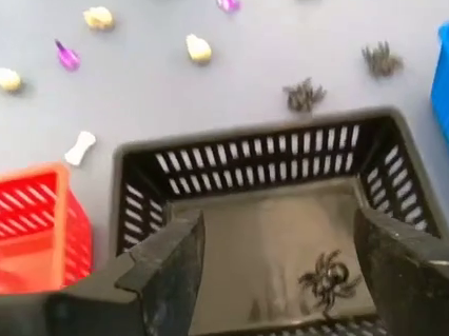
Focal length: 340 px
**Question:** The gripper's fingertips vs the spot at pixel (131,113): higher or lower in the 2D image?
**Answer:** Lower

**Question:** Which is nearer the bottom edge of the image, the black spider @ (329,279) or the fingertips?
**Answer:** The black spider @ (329,279)

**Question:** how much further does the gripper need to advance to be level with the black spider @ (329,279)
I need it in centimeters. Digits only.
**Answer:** 6.3

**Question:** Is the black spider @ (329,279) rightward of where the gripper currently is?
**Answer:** Yes

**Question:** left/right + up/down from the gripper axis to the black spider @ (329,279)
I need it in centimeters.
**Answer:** right: 3.6, down: 6.8

